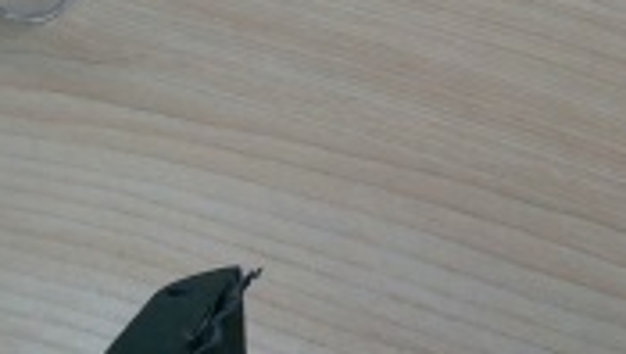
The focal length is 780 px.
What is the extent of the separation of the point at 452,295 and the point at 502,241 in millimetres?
19

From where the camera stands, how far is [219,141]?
0.207 m

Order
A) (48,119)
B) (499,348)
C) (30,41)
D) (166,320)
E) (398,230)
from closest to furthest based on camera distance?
(166,320) → (499,348) → (398,230) → (48,119) → (30,41)

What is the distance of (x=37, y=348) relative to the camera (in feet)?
0.557

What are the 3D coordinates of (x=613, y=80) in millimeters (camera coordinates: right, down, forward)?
(83, -27, 210)

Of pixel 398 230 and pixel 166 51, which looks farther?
pixel 166 51

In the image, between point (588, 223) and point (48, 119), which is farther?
point (48, 119)

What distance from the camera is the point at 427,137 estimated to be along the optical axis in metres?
0.201

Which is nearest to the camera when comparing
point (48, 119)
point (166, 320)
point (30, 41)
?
point (166, 320)

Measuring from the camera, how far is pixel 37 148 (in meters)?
0.211

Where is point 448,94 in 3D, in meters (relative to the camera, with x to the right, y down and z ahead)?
(0.037, -0.022, 0.211)

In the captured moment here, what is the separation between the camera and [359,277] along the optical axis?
0.572ft

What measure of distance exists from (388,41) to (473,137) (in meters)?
0.045

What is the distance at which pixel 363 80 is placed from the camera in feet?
0.714

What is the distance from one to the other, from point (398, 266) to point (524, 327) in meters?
0.031

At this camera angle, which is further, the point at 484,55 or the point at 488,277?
the point at 484,55

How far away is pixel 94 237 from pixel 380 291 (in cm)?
6.9

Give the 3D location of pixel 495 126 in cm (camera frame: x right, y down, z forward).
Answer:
(4.8, -1.3, 20.2)

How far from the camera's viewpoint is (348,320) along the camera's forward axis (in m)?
0.167

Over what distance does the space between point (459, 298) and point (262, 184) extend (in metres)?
0.058

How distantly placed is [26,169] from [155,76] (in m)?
0.043

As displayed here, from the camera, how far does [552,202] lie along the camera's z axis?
184 millimetres

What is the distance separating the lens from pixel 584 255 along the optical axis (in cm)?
17.3
